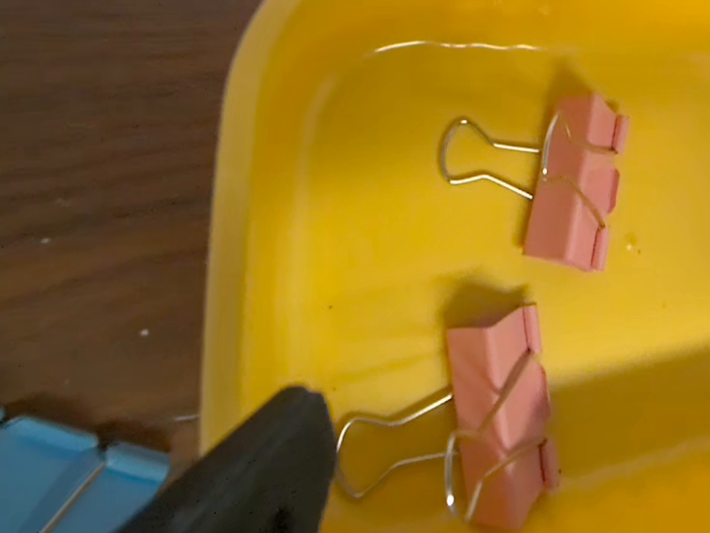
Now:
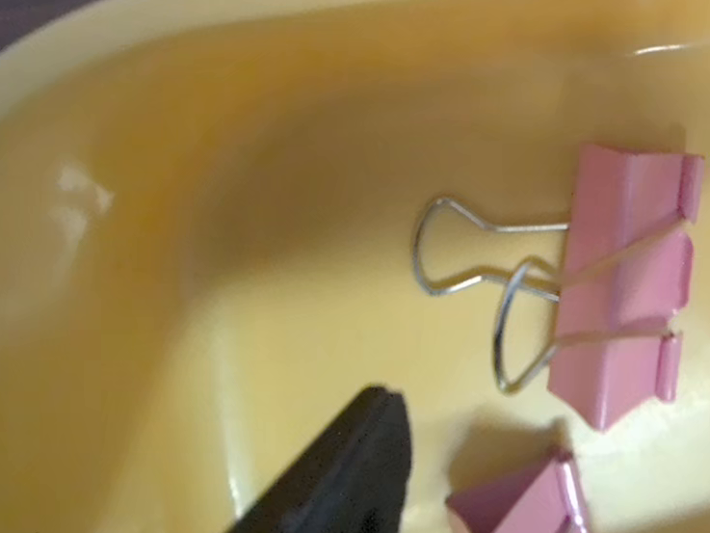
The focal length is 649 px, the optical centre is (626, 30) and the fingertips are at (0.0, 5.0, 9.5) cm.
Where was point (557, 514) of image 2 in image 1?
[522, 343]
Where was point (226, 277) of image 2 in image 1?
[315, 154]
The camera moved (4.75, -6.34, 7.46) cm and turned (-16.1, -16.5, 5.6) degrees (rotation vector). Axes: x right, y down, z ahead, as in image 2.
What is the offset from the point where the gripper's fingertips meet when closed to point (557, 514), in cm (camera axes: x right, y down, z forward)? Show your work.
Same point in image 1: (522, 343)
Lens distortion: small
With the camera's turn undone = (522, 343) rotated by (16.1, 16.5, -5.6) degrees = (732, 139)
Parallax in y = 139 - 514 = -375 px
Pixels from centre = 139 - 30 = 109 px
Depth = (focal length × move down - pixels from centre × move ahead) / parallax = (649 × (-6.34) - 109 × 7.46) / (-375) = (-4114.66 - 813.14) / (-375) = -4927.8 / (-375) = 13.1 cm
Right of the camera ≈ -1.4 cm
Down from the camera ≈ 9.1 cm
From the fingertips = (right, down, depth) - fingertips = (-1.4, 9.1, 13.1) - (0.0, 5.0, 9.5) = (-1.4, 4.1, 3.6) cm
Between the fingers? no
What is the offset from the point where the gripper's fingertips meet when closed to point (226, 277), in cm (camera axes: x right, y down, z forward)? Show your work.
Same point in image 1: (315, 154)
Lens distortion: small
With the camera's turn undone = (315, 154) rotated by (16.1, 16.5, -5.6) degrees = (529, -15)
Parallax in x = 529 - 226 = 303 px
Pixels from centre = 529 - 626 = -97 px
Depth = (focal length × move right - pixels from centre × move ahead) / parallax = (649 × 4.75 - (-97) × 7.46) / 303 = (3082.75 - (-723.62)) / 303 = 3806.37 / 303 = 12.6 cm
Right of the camera ≈ -7.8 cm
Down from the camera ≈ 4.4 cm
From the fingertips = (right, down, depth) - fingertips = (-7.8, 4.4, 12.6) - (0.0, 5.0, 9.5) = (-7.8, -0.6, 3.1) cm
Between the fingers? no
